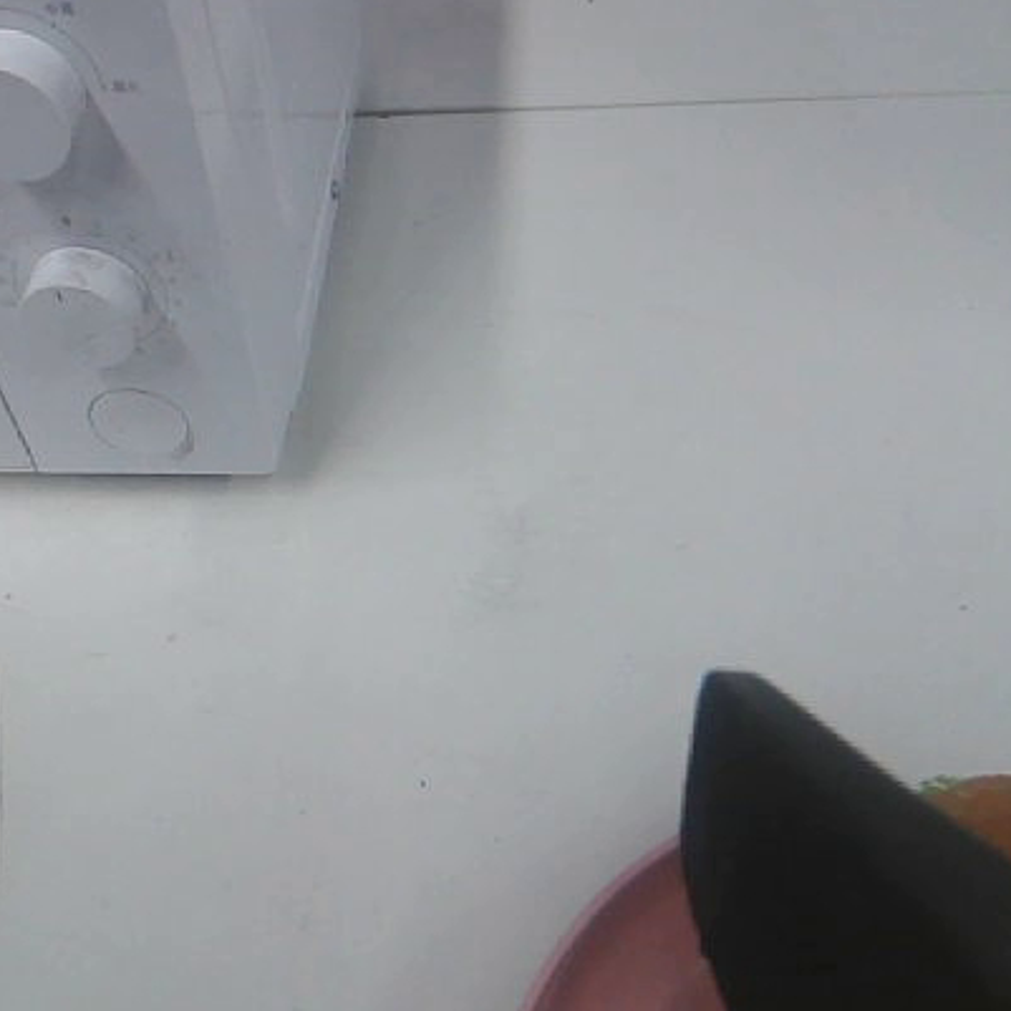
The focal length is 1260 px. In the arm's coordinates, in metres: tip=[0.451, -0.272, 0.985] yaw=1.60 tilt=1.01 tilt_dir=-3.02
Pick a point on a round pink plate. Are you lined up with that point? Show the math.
Round pink plate: pixel (606, 1004)
Where the gripper would land, going straight down: below the picture
Offset right in the picture ≈ 0.036 m
Offset up in the picture ≈ 0.029 m
Picture right, in the arm's axes = (cos(yaw), sin(yaw)) = (cos(1.60), sin(1.60)) = (-0.029, 1.000)
Picture up, in the arm's axes = (-sin(yaw), cos(yaw)) = (-1.000, -0.029)
Move = offset right × picture right + offset up × picture up = 0.036 × (-0.029, 1.000) + 0.029 × (-1.000, -0.029) = (-0.030, 0.035) m
New position = tip + move = (0.451, -0.272) + (-0.030, 0.035) = (0.421, -0.237) m
Length of the move = √((-0.030)² + 0.035²) = 0.046 m
Lined up (within 0.02 m)? 0.046 ≥ 0.02, so no
